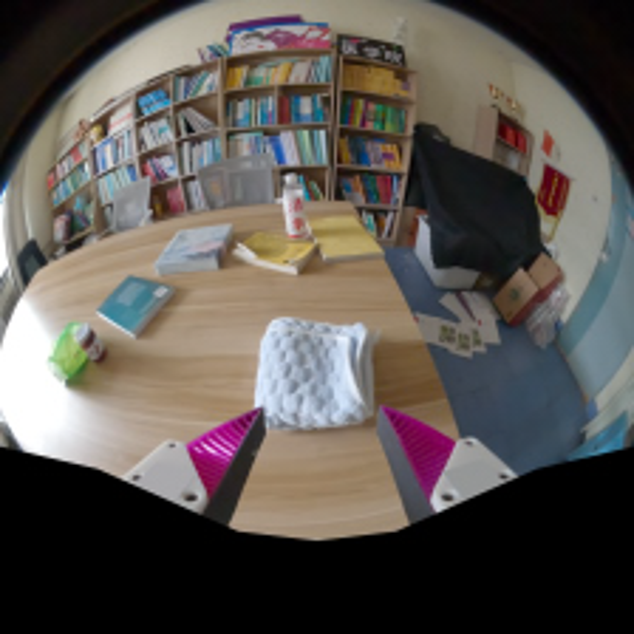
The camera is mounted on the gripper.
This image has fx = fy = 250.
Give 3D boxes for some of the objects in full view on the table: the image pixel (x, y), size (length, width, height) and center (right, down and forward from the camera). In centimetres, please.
folded white towel: [309, 375], [18.1, 17.9, 7.5], [-0.3, 9.3, 38.6] cm

